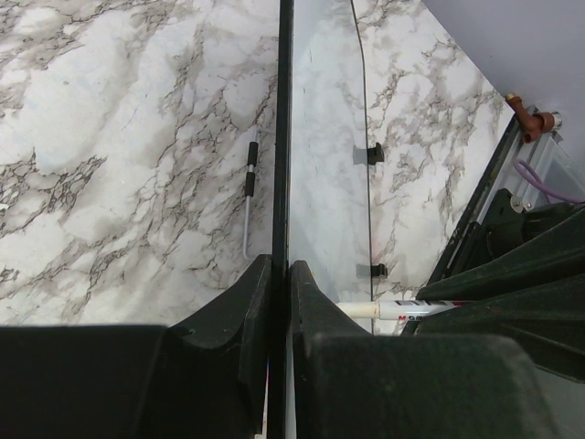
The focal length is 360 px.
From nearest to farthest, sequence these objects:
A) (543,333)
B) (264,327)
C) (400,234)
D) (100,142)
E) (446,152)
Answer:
(264,327) → (543,333) → (100,142) → (400,234) → (446,152)

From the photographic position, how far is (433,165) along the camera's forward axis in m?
0.53

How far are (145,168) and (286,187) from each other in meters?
0.27

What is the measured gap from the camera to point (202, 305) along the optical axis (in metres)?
0.35

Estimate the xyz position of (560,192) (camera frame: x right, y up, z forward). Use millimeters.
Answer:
(484, 57, 644)

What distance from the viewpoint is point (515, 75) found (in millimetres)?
635

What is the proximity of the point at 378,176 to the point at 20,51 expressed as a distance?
0.41 meters

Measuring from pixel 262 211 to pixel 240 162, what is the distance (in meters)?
0.06

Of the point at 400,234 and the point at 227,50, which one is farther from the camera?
the point at 400,234

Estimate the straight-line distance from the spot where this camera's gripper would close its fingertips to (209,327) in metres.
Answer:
0.07

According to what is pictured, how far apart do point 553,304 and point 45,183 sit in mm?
377

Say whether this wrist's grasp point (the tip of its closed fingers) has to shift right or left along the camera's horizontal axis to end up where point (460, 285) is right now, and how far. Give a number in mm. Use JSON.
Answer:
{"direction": "right", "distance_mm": 88}

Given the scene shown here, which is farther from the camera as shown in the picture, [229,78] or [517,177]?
[517,177]

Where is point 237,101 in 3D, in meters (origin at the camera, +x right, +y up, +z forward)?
(-0.067, 0.141, 0.414)

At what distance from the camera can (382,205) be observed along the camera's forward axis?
473 millimetres

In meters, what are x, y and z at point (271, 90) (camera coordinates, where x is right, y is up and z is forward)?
(-0.029, 0.164, 0.438)

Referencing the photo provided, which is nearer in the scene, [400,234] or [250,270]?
[250,270]

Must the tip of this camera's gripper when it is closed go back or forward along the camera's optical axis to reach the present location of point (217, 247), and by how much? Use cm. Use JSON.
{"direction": "forward", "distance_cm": 22.0}

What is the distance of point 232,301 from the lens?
9.6cm

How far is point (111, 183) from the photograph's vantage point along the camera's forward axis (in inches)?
13.38

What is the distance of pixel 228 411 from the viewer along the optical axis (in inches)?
2.56

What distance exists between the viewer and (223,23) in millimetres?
429

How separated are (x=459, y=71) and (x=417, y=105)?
13.7 centimetres

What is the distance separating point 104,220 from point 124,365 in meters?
0.34

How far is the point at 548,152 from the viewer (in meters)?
0.66

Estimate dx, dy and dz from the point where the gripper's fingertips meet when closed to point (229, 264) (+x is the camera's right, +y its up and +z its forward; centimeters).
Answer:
(-6.1, -2.4, 22.2)

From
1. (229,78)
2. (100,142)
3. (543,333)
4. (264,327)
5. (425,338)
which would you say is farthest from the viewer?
(229,78)
